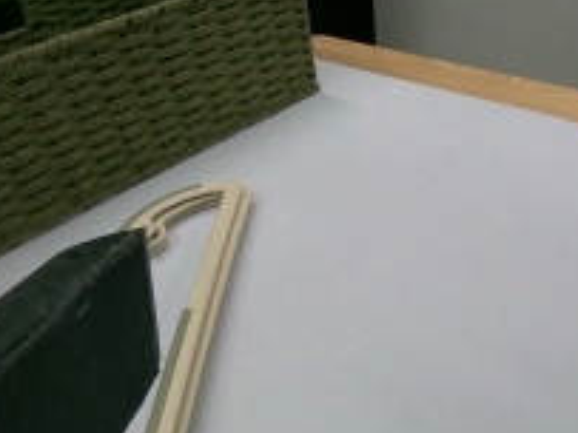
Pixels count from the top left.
Seen from the camera, the spot at 177,274 lies at a depth of three hundred ninety-two millimetres.
Seen from the camera, the spot at 195,24 lies at a depth of four hundred eighty millimetres.
Seen from the camera, the spot at 149,232 lies at a depth of four hundred twenty-four millimetres.
